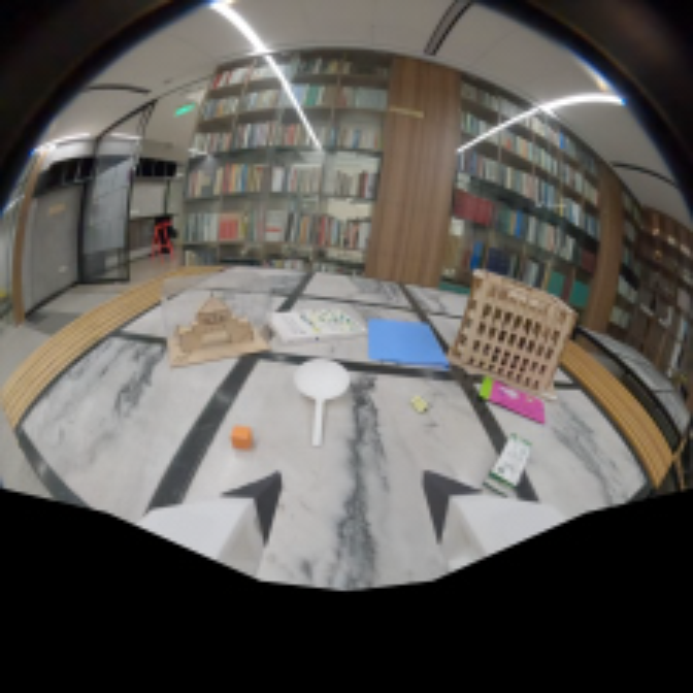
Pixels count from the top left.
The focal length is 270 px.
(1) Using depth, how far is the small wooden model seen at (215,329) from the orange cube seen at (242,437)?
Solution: 0.39 m
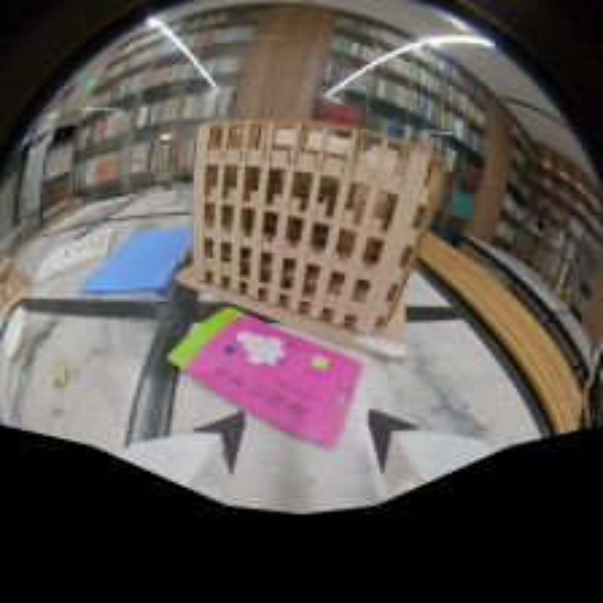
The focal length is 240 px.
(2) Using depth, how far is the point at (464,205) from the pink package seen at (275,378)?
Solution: 3.26 m
